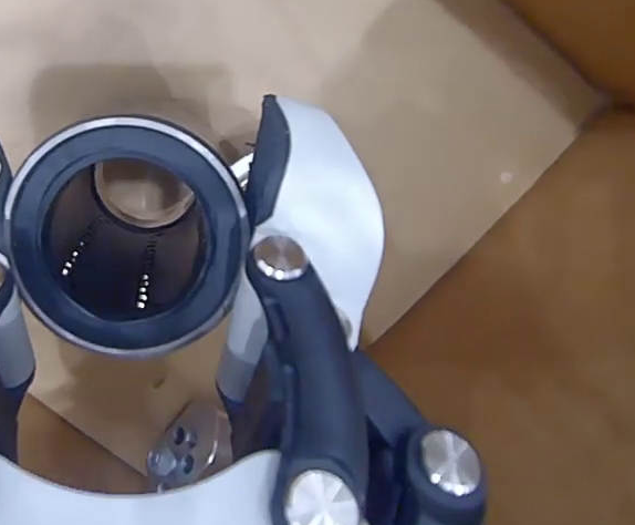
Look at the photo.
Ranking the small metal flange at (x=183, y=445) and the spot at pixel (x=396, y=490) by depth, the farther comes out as the small metal flange at (x=183, y=445).
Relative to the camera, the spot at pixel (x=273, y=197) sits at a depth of 93 mm.
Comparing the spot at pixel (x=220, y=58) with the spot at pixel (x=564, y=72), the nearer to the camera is the spot at pixel (x=220, y=58).
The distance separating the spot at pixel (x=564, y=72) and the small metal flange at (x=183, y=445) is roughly 184 mm.
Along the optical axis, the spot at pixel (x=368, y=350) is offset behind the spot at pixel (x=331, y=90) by 43 mm.
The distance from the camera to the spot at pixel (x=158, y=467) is 208 mm.
